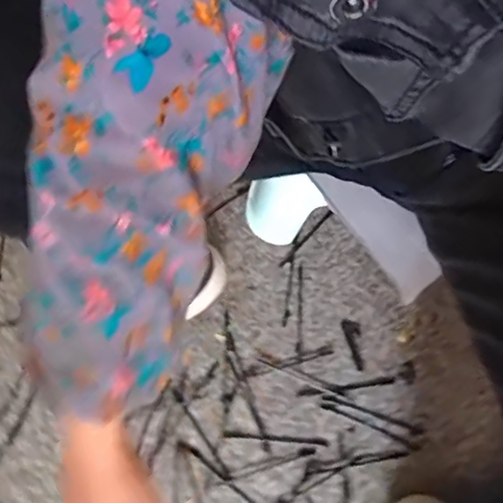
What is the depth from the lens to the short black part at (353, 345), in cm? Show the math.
Opposite edges: (345, 318), (362, 371)
Real size parallel to the image plane ≈ 6.5 cm
Size in pixels = √((362 − 345)² + (371 − 318)²) = 56 px
Focal length ≈ 560 px
Depth = focal length × real size ÷ size in pixels = 560 × 6.5 ÷ 56 = 65.0 cm
